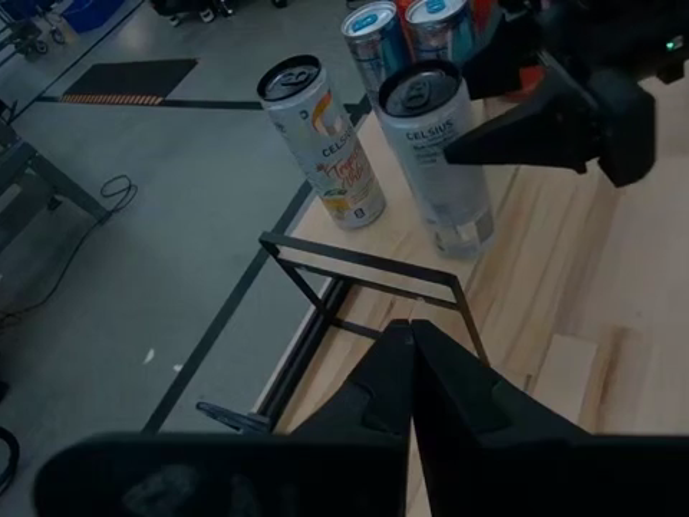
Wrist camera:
Side to side, the width of the silver can located at (307, 115) is about 2.1 inches.
End to end, the silver can located at (307, 115) spans about 6.2 inches.
The blue can located at (372, 29) has a depth from the camera of 15.7 inches.
The scene depth at the silver can located at (307, 115) is 13.7 inches.
